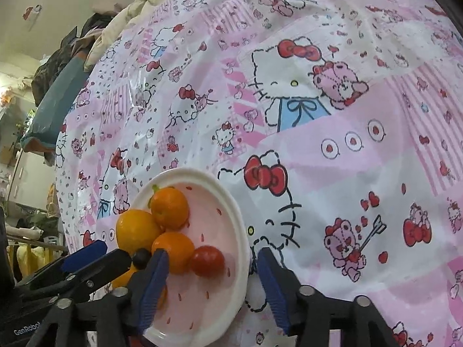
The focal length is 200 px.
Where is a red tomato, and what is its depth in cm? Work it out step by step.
Location: (206, 262)
Opposite edges: (189, 261), (224, 261)
Apparent size = 224 - 189 = 35 px
Actual size: about 3.2 cm
Depth = focal length * actual size / apparent size = 200 * 3.2 / 35 = 18.3 cm
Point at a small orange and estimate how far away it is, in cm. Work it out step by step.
Location: (179, 247)
Opposite edges: (160, 235), (188, 264)
Apparent size = sqrt((188 - 160)^2 + (264 - 235)^2) = 40 px
Actual size: about 3.9 cm
Depth = focal length * actual size / apparent size = 200 * 3.9 / 40 = 19.5 cm
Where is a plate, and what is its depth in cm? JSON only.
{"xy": [201, 307], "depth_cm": 18.4}
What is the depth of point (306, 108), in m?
0.15
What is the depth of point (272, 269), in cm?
9.3
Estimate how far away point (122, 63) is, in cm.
42.5
